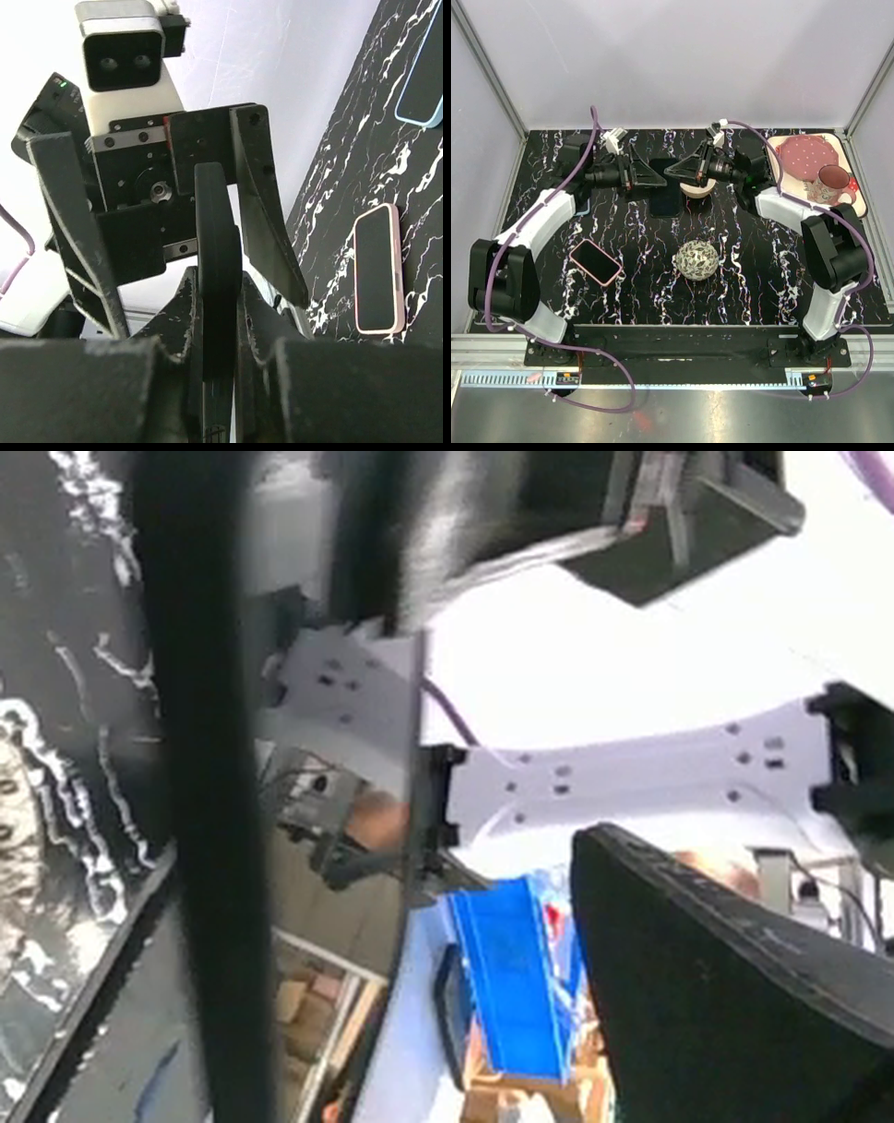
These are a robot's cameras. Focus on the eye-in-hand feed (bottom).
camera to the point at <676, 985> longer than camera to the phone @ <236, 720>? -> Yes
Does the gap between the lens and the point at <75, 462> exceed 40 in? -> No
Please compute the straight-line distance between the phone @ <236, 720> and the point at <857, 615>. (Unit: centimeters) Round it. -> Approximately 32 cm
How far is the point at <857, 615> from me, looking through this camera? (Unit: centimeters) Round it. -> Approximately 37 cm
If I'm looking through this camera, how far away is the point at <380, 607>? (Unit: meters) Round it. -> Approximately 0.13 m
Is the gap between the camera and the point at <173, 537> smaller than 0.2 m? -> Yes
